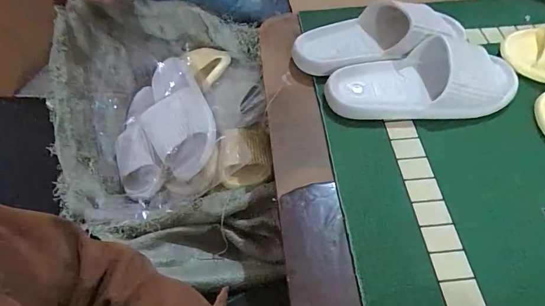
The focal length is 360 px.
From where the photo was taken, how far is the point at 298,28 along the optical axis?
2.045 ft

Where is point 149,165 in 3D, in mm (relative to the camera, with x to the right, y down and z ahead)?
(-221, 23, 652)

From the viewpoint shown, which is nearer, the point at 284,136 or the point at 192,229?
the point at 284,136

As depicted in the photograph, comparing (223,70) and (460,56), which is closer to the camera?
(460,56)

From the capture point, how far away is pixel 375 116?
1.650ft

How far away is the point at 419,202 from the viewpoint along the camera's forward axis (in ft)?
1.43

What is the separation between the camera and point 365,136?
1.617 ft

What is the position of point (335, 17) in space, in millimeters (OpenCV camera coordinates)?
(106, -229, 615)

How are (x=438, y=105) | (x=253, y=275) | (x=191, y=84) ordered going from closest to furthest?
1. (x=438, y=105)
2. (x=253, y=275)
3. (x=191, y=84)

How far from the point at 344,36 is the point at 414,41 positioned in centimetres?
10.1

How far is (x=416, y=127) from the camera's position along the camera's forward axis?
0.50 meters

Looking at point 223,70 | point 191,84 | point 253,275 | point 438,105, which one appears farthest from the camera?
point 223,70

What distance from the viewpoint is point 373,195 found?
17.46 inches

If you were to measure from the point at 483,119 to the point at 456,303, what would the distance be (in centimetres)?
26.2

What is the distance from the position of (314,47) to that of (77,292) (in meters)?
0.43

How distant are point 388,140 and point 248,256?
28.1 centimetres

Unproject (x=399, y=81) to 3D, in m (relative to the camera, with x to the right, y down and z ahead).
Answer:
(0.181, -0.102, 0.519)

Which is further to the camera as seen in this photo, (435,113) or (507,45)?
(507,45)

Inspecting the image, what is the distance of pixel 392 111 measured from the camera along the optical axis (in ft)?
1.64

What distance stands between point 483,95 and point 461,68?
48 mm

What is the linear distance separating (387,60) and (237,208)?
32.0 cm

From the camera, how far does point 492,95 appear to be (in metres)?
0.50

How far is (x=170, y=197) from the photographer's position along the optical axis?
24.22 inches
